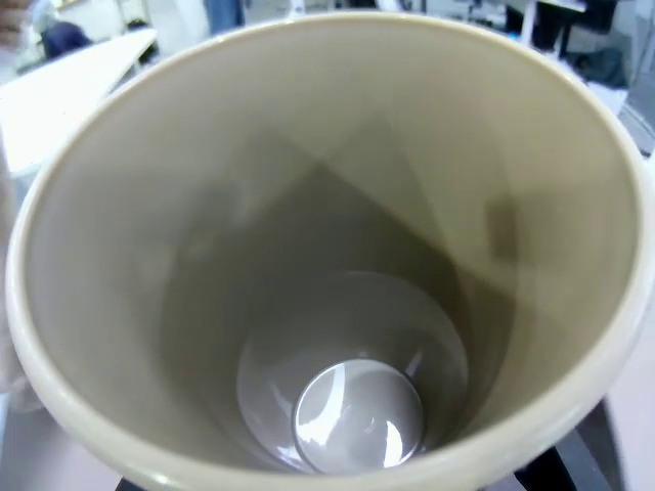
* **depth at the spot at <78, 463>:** 7.3 in
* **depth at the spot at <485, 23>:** 56.7 in
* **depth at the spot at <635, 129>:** 70.8 in
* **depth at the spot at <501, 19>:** 76.7 in
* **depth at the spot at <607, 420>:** 6.5 in
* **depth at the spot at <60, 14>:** 96.6 in
